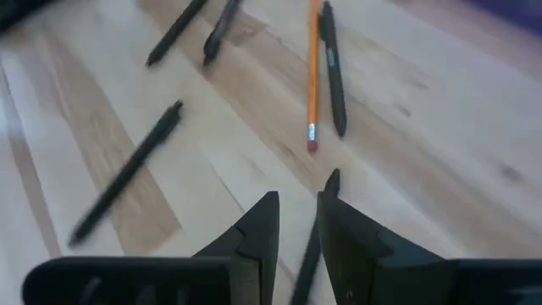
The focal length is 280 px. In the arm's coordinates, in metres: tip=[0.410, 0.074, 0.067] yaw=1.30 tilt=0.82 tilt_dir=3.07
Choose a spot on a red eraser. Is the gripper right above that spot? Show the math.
Red eraser: at (311, 144)
Spot straight below the gripper: (313, 234)
Offset right in the image ~ 0.002 m
Offset up in the image ~ 0.065 m
Image right, in the arm's axes = (cos(yaw), sin(yaw)) = (cos(1.30), sin(1.30)) = (0.267, 0.964)
Image up, in the arm's axes = (-sin(yaw), cos(yaw)) = (-0.964, 0.267)
Move = offset right * image right + offset up * image up = 0.002 * (0.267, 0.964) + 0.065 * (-0.964, 0.267) = (-0.062, 0.019) m
New position = tip + move = (0.410, 0.074) + (-0.062, 0.019) = (0.348, 0.093) m
Length of the move = sqrt((-0.062)**2 + 0.019**2) = 0.065 m
Lined up (within 0.02 m)? 0.065 >= 0.02, so no
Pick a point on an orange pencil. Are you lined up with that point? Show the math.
Orange pencil: at (311, 96)
Spot straight below the gripper: (313, 234)
Offset right in the image ~ 0.004 m
Offset up in the image ~ 0.108 m
Image right, in the arm's axes = (cos(yaw), sin(yaw)) = (cos(1.30), sin(1.30)) = (0.267, 0.964)
Image up, in the arm's axes = (-sin(yaw), cos(yaw)) = (-0.964, 0.267)
Move = offset right * image right + offset up * image up = 0.004 * (0.267, 0.964) + 0.108 * (-0.964, 0.267) = (-0.103, 0.033) m
New position = tip + move = (0.410, 0.074) + (-0.103, 0.033) = (0.307, 0.107) m
Length of the move = sqrt((-0.103)**2 + 0.033**2) = 0.108 m
Lined up (within 0.02 m)? 0.108 >= 0.02, so no
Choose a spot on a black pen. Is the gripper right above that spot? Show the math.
Black pen: at (170, 119)
Spot straight below the gripper: (313, 234)
Offset right in the image ~ -0.118 m
Offset up in the image ~ 0.101 m
Image right, in the arm's axes = (cos(yaw), sin(yaw)) = (cos(1.30), sin(1.30)) = (0.267, 0.964)
Image up, in the arm's axes = (-sin(yaw), cos(yaw)) = (-0.964, 0.267)
Move = offset right * image right + offset up * image up = -0.118 * (0.267, 0.964) + 0.101 * (-0.964, 0.267) = (-0.129, -0.087) m
New position = tip + move = (0.410, 0.074) + (-0.129, -0.087) = (0.281, -0.013) m
Length of the move = sqrt((-0.129)**2 + (-0.087)**2) = 0.156 m
Lined up (within 0.02 m)? 0.156 >= 0.02, so no
